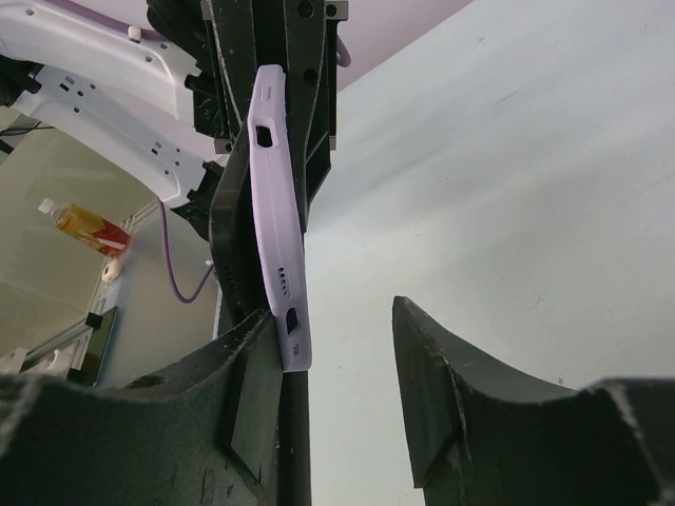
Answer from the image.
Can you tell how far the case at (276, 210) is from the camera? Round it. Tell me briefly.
That's 13 cm.

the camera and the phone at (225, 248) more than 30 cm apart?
No

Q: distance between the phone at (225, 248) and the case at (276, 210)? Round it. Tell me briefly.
Roughly 2 cm.

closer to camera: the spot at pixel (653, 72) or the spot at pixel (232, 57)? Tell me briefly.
the spot at pixel (232, 57)

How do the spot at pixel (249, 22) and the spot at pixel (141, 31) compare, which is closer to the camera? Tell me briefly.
the spot at pixel (249, 22)

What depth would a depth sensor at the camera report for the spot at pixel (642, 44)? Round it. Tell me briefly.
I'd estimate 42 cm.

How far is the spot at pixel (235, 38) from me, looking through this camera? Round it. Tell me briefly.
21 cm.

